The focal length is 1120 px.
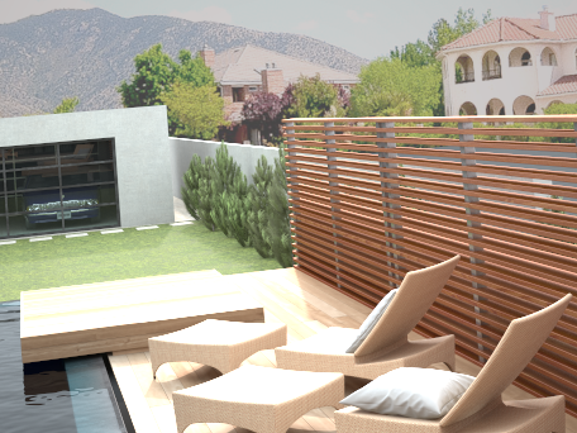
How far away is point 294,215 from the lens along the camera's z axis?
1315cm

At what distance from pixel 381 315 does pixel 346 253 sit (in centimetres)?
413

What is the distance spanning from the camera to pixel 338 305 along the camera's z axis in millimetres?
10818

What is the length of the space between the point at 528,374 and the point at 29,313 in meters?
4.89

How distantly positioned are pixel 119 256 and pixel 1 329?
1006 cm

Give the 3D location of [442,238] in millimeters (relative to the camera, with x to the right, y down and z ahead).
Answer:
(1192, 163, 8824)

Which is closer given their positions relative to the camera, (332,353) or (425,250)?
(332,353)

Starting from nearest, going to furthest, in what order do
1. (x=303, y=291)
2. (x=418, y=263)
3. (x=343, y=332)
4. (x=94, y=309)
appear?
(x=343, y=332), (x=418, y=263), (x=94, y=309), (x=303, y=291)

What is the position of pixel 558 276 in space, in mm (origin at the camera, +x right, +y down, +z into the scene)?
(1592, 345, 6744)

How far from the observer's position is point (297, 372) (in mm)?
7168

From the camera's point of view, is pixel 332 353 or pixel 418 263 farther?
pixel 418 263

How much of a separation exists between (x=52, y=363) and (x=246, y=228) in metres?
11.3

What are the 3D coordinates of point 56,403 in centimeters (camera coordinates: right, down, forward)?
(-162, 128, 813)

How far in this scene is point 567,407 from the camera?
6.88 meters

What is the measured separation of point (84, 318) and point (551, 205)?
469 cm

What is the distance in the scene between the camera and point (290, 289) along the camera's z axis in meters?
12.0

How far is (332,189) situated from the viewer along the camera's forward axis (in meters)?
11.4

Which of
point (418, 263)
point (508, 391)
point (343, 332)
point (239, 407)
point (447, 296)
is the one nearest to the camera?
point (239, 407)

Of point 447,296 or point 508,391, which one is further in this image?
point 447,296

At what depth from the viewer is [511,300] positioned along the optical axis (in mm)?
7501

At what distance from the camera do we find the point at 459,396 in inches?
243

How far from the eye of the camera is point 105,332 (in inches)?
371

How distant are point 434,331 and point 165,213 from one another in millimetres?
18400
